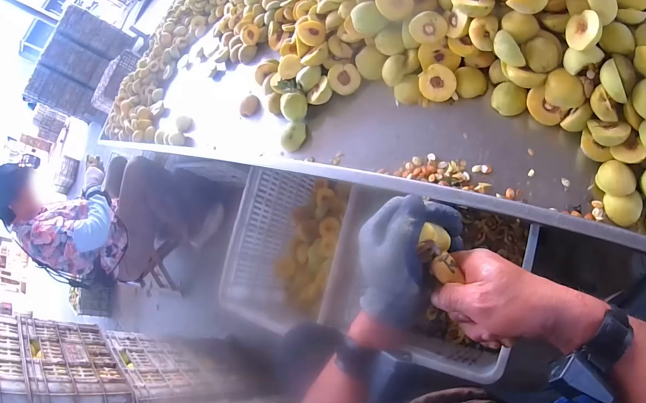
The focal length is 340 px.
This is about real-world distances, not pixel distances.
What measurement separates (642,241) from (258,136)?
804 millimetres

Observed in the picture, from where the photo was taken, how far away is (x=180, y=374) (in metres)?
0.850

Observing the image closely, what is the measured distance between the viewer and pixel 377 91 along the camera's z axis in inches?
24.59

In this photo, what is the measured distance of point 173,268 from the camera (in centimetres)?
164.4

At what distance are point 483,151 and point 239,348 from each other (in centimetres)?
118.4

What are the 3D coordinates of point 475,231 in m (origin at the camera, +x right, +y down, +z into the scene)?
(0.380, 0.072, 0.790)

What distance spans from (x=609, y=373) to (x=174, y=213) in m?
1.537

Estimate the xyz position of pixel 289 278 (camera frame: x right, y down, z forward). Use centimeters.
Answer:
(-10.4, 22.7, 100.6)

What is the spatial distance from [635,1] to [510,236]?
1.990 ft

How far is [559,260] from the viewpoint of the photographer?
0.618 metres

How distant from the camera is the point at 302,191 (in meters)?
1.094

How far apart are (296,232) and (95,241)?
815 millimetres

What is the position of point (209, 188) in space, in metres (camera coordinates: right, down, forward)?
(-0.490, -0.063, 1.410)

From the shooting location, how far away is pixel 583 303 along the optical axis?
22.0 cm

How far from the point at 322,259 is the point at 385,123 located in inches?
18.72

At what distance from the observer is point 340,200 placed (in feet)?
3.185

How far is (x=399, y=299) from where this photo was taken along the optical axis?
308 mm

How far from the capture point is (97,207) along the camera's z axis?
1.175 metres
